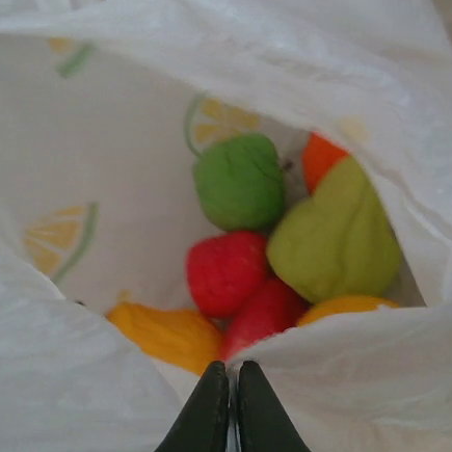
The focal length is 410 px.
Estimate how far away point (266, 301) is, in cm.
23.9
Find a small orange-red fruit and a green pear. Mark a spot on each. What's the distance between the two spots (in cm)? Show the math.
Small orange-red fruit: pixel (321, 159), depth ≈ 24.1 cm
Green pear: pixel (335, 235), depth ≈ 21.7 cm
Difference across the image ≈ 4.5 cm
Depth difference = 24.1 − 21.7 = 2.4 cm
Distance = √(difference across the image² + depth difference²) = √(4.5² + 2.4²) = 5.1 cm
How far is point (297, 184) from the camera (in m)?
0.283
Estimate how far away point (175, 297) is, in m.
0.330
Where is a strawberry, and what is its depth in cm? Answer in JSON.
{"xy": [226, 270], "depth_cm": 25.9}
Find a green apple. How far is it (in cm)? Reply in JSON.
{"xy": [238, 182], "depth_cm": 26.8}
